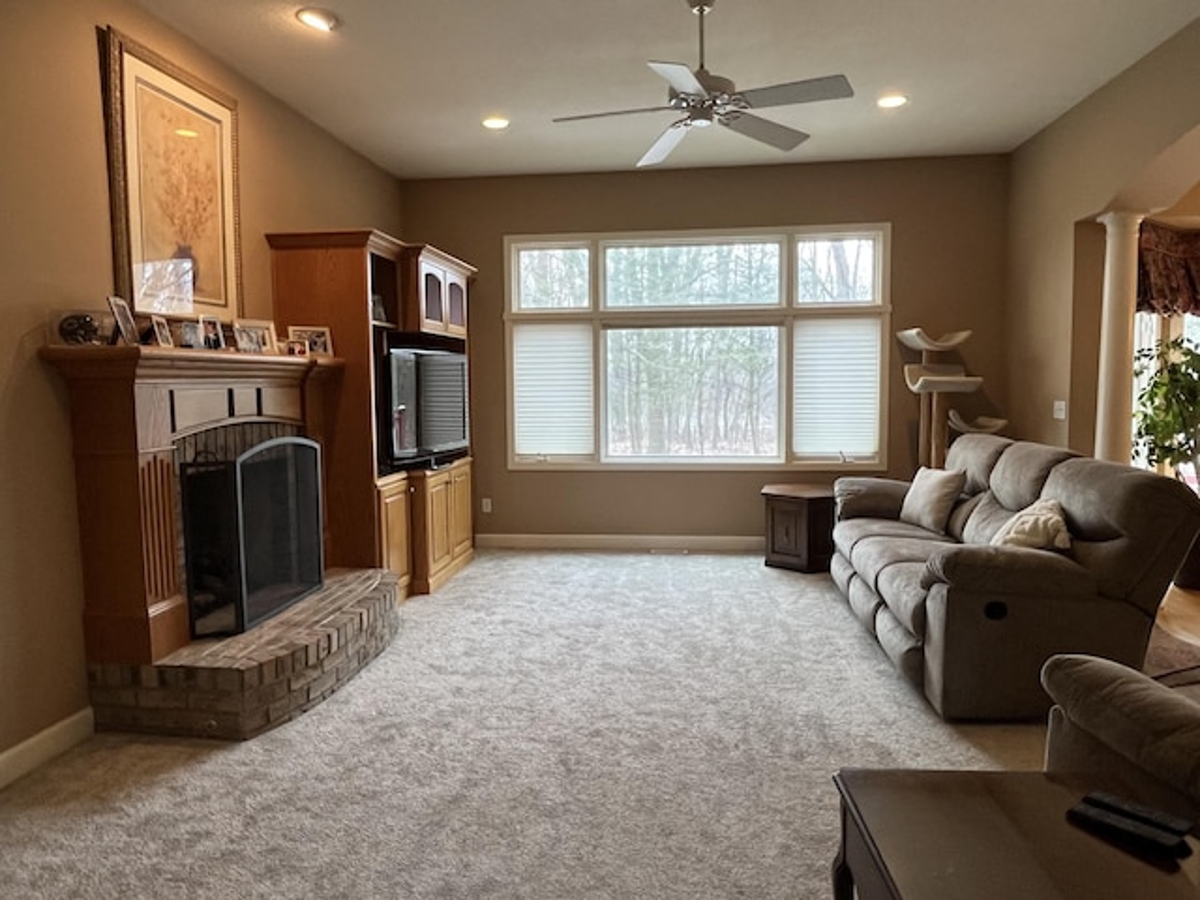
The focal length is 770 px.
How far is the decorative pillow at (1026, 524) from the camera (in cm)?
319.5
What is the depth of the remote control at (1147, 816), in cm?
139.6
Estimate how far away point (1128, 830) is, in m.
1.350
